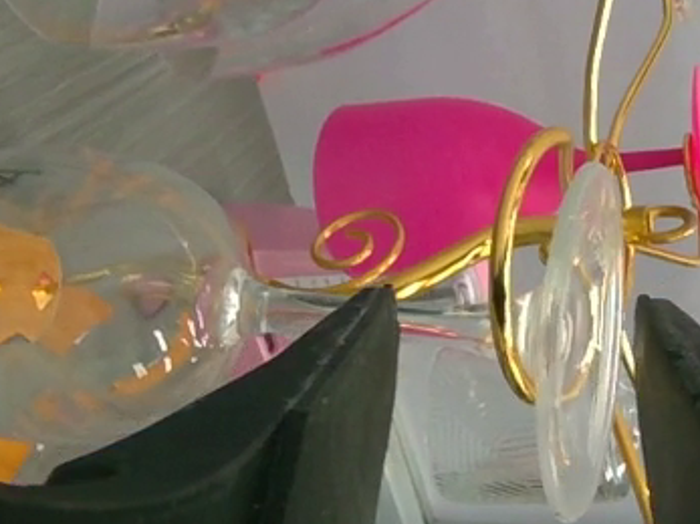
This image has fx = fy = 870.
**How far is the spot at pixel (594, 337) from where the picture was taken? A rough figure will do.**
It's roughly 17 cm from the lens.

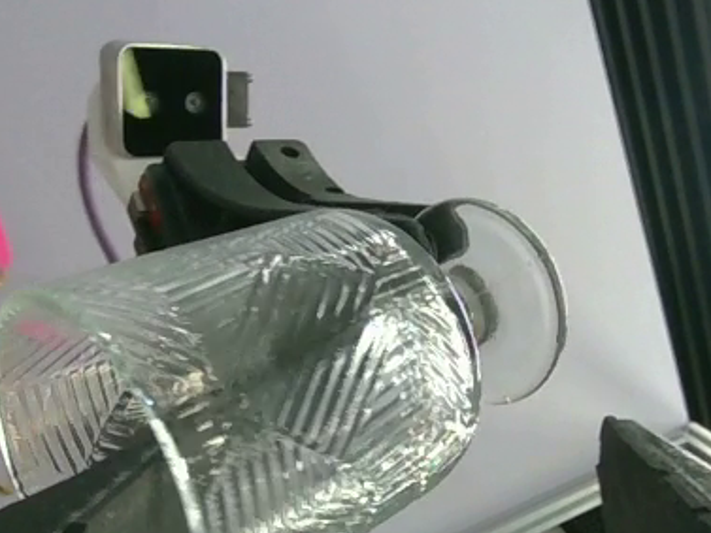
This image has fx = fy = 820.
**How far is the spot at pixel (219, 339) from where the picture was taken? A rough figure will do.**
It's roughly 15 cm from the lens.

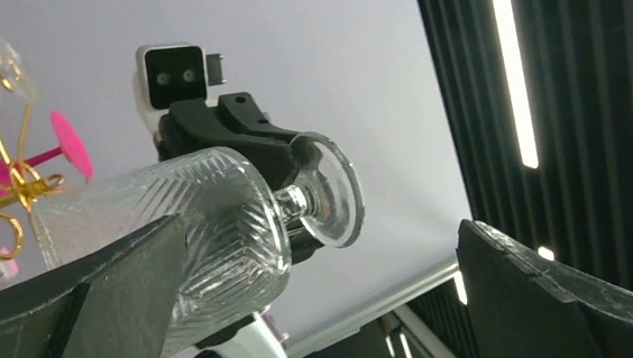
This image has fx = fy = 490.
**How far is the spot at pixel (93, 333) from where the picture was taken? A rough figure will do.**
It's roughly 9 cm from the lens.

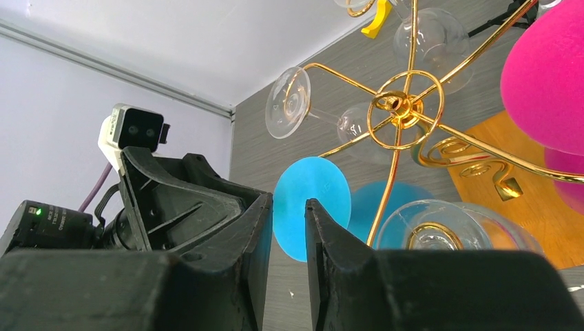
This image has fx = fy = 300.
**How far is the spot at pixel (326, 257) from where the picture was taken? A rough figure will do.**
It's roughly 7 cm from the lens.

